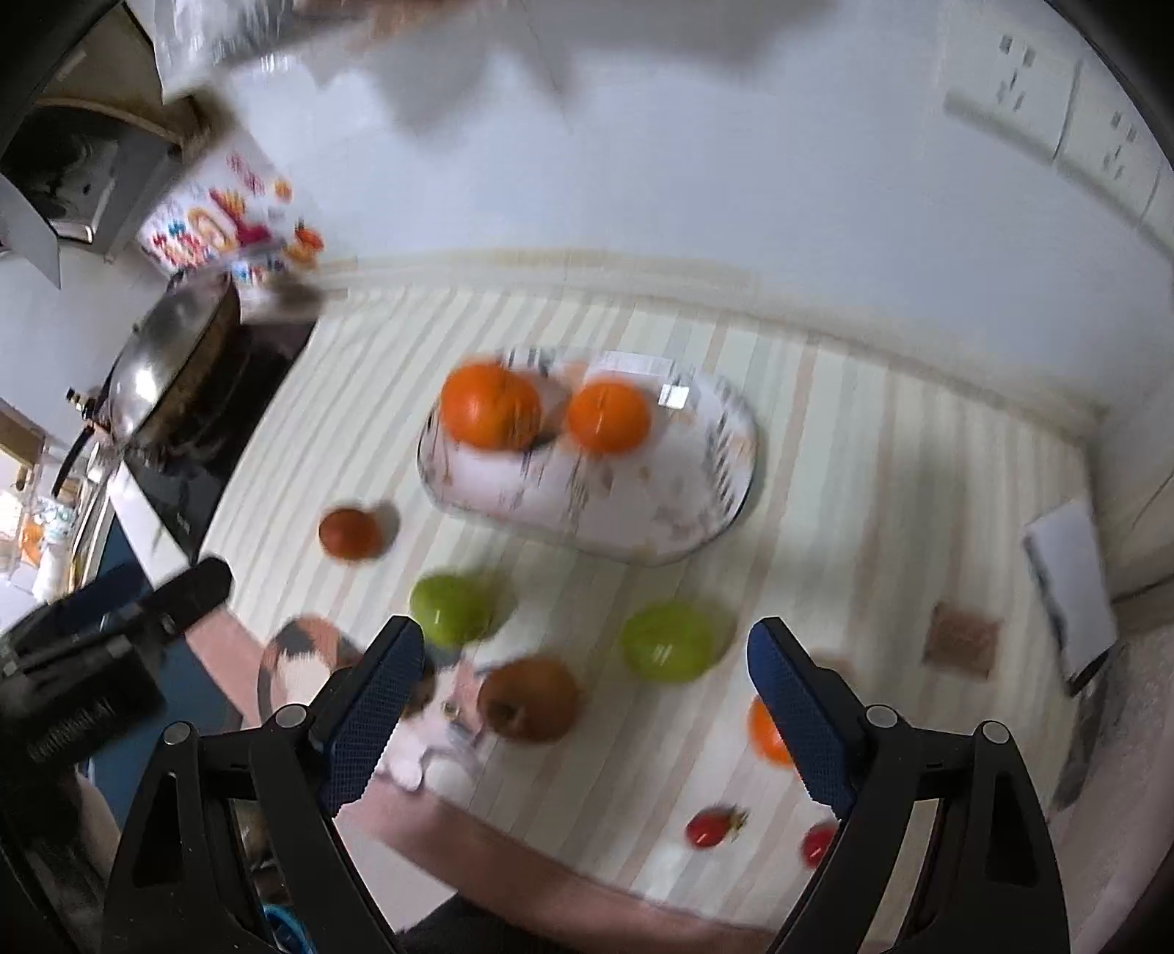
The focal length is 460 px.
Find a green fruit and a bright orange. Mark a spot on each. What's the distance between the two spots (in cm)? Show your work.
Green fruit: pixel (670, 643), depth ≈ 25.1 cm
Bright orange: pixel (491, 409), depth ≈ 31.6 cm
Offset in the image plane ≈ 18.8 cm
Depth offset = 31.6 − 25.1 = 6.5 cm
Total distance = √(offset in the image plane² + depth offset²) = √(18.8² + 6.5²) = 19.9 cm
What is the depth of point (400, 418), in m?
0.430
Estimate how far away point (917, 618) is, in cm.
25.3
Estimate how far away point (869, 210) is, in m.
0.230
